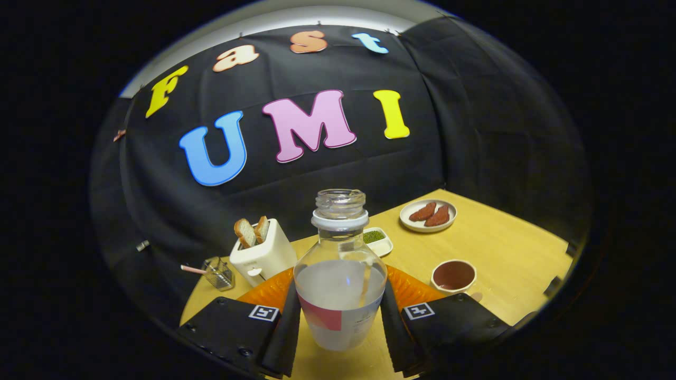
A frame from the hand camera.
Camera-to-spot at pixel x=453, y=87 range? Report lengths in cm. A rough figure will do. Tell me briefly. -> Roughly 67 cm from the viewpoint.
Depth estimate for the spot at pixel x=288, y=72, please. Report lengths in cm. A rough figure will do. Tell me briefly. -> 54 cm, roughly.
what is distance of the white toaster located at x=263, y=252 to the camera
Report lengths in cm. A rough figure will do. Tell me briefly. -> Roughly 31 cm from the viewpoint.
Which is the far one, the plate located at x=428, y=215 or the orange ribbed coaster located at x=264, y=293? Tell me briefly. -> I think the plate.
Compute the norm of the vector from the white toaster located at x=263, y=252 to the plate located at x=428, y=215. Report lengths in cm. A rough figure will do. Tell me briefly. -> Best guess: 51 cm.
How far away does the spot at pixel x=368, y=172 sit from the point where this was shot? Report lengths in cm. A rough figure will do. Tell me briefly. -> I'd estimate 75 cm.
